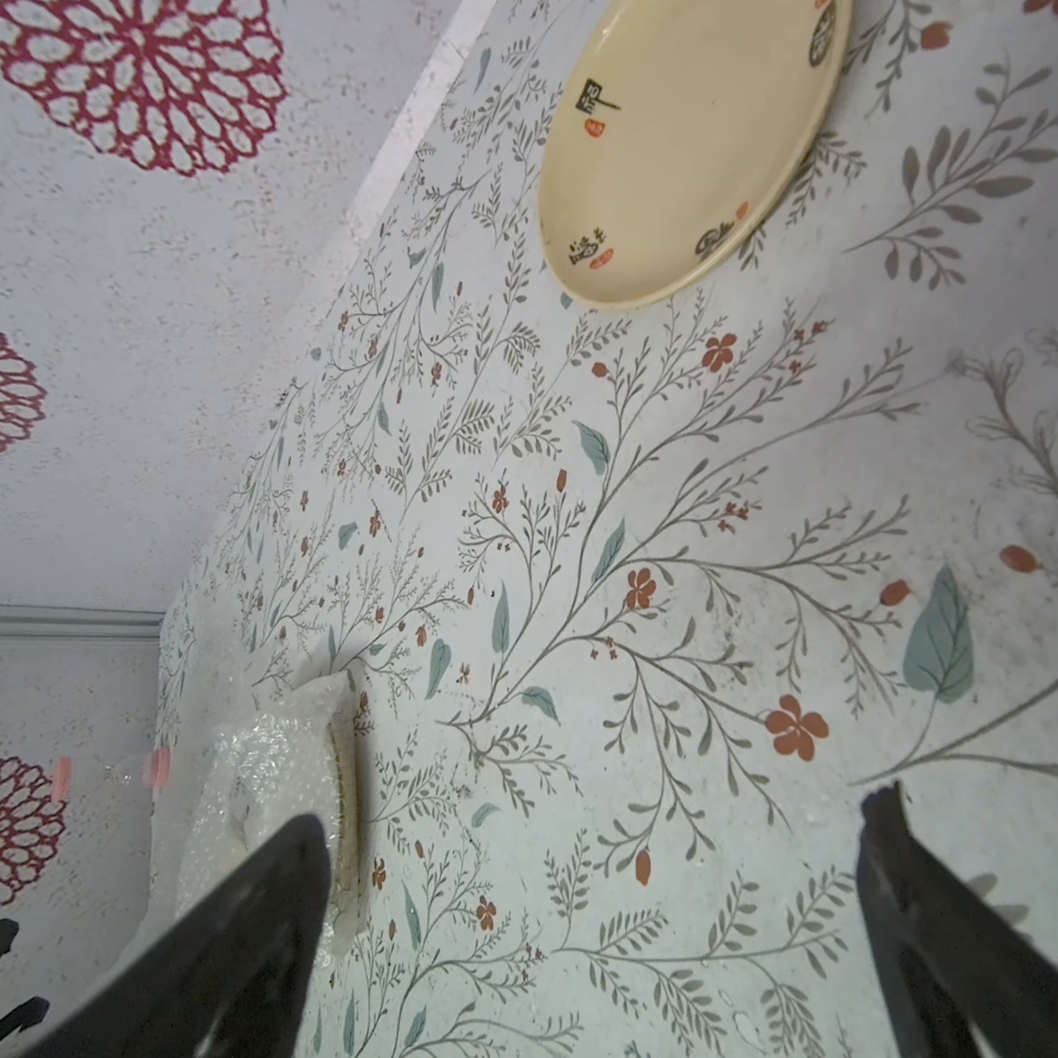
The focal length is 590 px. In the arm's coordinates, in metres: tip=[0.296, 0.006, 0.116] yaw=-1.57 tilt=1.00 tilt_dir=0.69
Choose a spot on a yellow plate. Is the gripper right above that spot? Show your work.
Yellow plate: pixel (704, 82)
Spot straight below the gripper: (862, 780)
Gap right in the picture: about -0.037 m
Gap up in the picture: about 0.255 m
Picture right, in the arm's axes = (cos(yaw), sin(yaw)) = (cos(-1.57), sin(-1.57)) = (0.001, -1.000)
Picture up, in the arm's axes = (-sin(yaw), cos(yaw)) = (1.000, 0.001)
Move = gap right * picture right + gap up * picture up = -0.037 * (0.001, -1.000) + 0.255 * (1.000, 0.001) = (0.255, 0.037) m
Goal = tip + move = (0.296, 0.006) + (0.255, 0.037) = (0.551, 0.043) m
Distance to move = sqrt(0.255^2 + 0.037^2) = 0.258 m
Lined up (within 0.02 m)? 0.258 >= 0.02, so no
